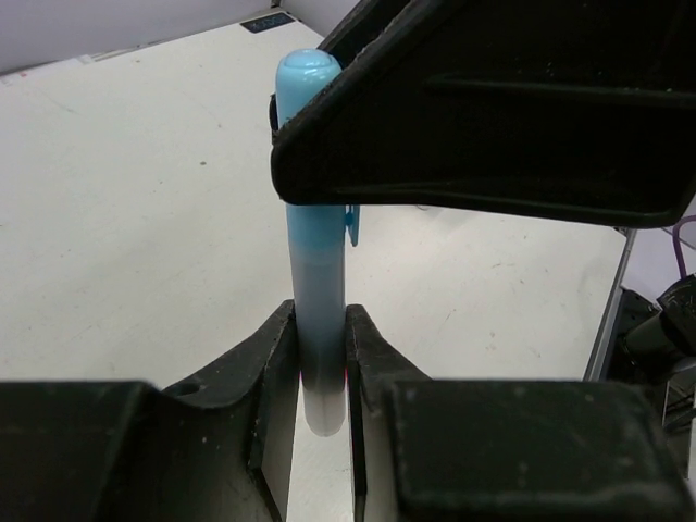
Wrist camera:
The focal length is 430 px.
(1) So how far away from us is the spot at pixel 199,315 in this picture?
Solution: 38.2 centimetres.
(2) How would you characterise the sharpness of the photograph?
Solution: Mostly clear, with slight softness
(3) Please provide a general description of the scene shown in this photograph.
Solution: A light-blue and whitish pen is held upright between dark gripper fingers at the bottom of the view, while another black jaw-like part grips it near the top. Behind it is a pale tabletop with a few small marks, and dark equipment and a purple cable are visible at the right.
(4) So which is further, the spot at pixel 373,46 or the light-blue pen at pixel 315,271?
Solution: The light-blue pen at pixel 315,271.
(5) Find the depth of the spot at pixel 498,293.
Solution: 50.1 centimetres.
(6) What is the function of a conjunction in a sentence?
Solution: A conjunction joins words, phrases or clauses together.
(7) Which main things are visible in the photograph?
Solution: Pen, black gripper parts, pale tabletop, purple cable
